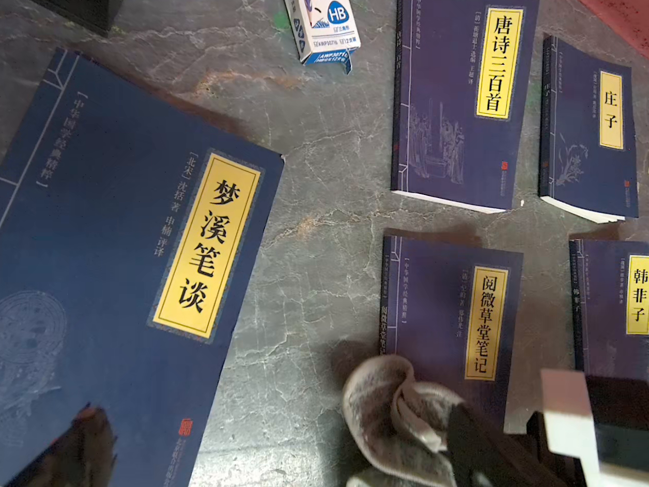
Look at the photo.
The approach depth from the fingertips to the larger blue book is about 8.0 cm.
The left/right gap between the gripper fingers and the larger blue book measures 9.5 cm left.
